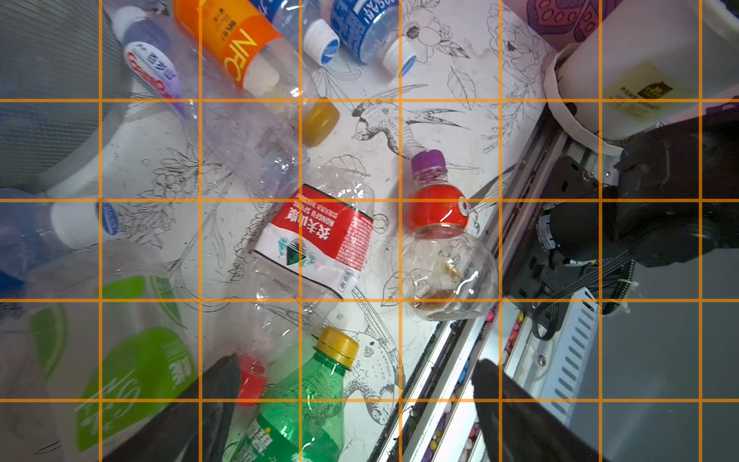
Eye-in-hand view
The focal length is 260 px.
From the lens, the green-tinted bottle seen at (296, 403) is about 6.6 inches away.
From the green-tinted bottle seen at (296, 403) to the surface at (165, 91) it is 9.1 inches.
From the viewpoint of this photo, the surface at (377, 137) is 11.1 inches away.
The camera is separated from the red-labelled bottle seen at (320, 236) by 7.8 inches.
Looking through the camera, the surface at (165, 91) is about 7.7 inches away.
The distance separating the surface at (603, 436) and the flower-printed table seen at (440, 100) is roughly 14.7 inches.
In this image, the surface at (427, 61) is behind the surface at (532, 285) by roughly 2.2 inches.
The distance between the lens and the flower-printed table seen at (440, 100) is 12.4 inches.
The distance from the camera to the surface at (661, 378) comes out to 11.4 inches.
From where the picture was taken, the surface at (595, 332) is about 11.2 inches away.
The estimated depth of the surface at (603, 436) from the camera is 10.1 inches.
